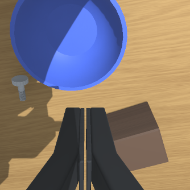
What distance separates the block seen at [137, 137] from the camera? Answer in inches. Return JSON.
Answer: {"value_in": 7.1}
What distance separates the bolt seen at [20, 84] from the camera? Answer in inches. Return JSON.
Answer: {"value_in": 7.2}
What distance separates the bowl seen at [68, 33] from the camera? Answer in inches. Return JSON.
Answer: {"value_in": 6.7}
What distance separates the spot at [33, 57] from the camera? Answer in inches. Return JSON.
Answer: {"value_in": 6.5}
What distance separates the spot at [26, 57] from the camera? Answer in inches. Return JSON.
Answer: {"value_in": 6.3}
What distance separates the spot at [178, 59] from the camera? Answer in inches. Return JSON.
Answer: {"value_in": 7.5}
